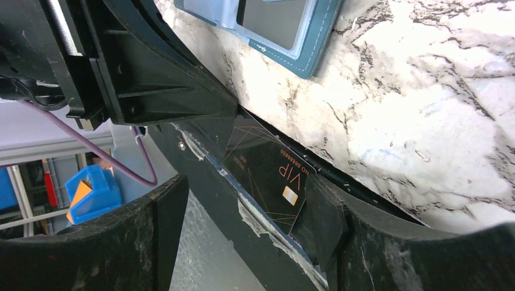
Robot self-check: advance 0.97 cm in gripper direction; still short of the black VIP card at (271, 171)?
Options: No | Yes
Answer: Yes
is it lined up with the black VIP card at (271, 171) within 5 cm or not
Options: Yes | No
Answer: Yes
